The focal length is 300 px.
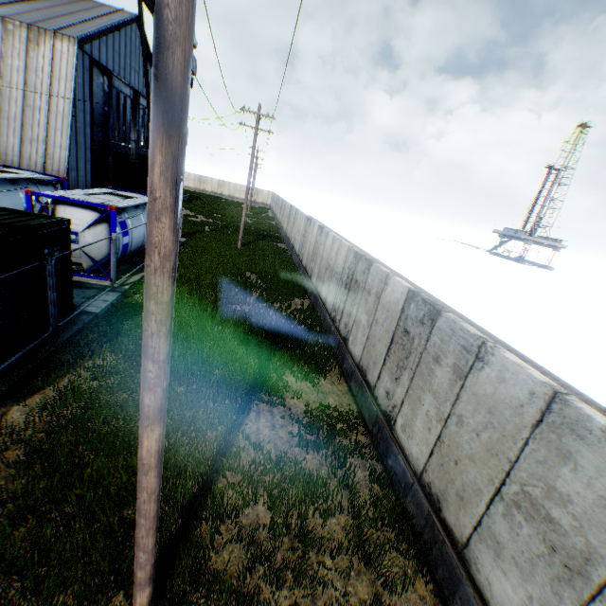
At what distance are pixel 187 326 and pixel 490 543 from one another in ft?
31.2

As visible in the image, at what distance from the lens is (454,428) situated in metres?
4.94

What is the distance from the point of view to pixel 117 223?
488 inches

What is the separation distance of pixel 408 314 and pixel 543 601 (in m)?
4.59

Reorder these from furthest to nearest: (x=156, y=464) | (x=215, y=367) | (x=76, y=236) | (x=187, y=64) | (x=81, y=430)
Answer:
(x=76, y=236)
(x=215, y=367)
(x=81, y=430)
(x=156, y=464)
(x=187, y=64)

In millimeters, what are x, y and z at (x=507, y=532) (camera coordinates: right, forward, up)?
(2579, 3830, -2902)

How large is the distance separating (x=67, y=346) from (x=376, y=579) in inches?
355

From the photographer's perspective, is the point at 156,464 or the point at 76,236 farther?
the point at 76,236

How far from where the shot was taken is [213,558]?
4531 millimetres

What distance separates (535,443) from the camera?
366 centimetres

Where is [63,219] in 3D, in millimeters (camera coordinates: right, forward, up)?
(-6571, 8328, 2303)

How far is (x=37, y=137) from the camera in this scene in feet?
70.2

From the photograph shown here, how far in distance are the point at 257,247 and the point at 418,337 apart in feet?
67.0

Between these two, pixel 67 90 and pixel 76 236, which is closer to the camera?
pixel 76 236

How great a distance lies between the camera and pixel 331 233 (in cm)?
1413

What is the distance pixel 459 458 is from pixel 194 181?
71954mm

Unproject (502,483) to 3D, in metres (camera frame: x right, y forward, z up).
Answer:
(2.63, 3.99, -2.38)

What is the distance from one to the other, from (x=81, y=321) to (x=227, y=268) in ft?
28.1

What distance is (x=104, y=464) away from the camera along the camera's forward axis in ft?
16.2

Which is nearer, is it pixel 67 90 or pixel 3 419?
pixel 3 419

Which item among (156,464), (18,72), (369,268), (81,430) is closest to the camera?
(156,464)

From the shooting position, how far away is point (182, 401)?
7.00 meters

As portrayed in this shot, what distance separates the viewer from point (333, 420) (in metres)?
7.91
